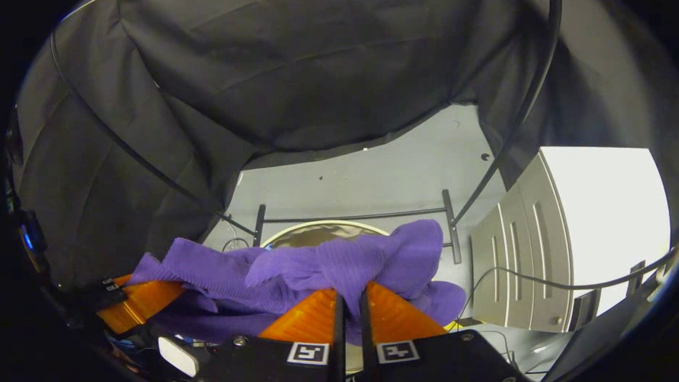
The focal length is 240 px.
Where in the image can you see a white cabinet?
[580,235]

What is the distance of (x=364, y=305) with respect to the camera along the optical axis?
0.363 ft

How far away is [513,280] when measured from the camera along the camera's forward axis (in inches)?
14.76

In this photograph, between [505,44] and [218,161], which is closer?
[505,44]

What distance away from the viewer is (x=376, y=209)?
1.024 m

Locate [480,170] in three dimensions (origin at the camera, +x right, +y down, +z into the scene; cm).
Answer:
(70.5, -10.5, 100.4)

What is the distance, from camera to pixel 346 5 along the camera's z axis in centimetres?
58.7

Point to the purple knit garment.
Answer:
(333, 268)

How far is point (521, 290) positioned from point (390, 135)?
3.469 feet

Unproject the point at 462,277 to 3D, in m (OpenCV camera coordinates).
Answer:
(0.470, 0.393, 0.754)

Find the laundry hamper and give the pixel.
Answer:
[319,228]

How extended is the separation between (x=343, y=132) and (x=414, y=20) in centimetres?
71.9

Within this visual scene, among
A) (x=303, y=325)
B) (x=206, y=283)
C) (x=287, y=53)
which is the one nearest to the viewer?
(x=303, y=325)

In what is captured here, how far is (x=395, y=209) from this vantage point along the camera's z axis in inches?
39.62

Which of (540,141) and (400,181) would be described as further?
(400,181)

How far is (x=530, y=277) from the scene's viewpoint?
29.8 centimetres

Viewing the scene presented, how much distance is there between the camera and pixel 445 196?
973 millimetres

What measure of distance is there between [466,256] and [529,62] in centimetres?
95.0

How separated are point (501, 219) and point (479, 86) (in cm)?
87.9

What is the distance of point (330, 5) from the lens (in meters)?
0.585
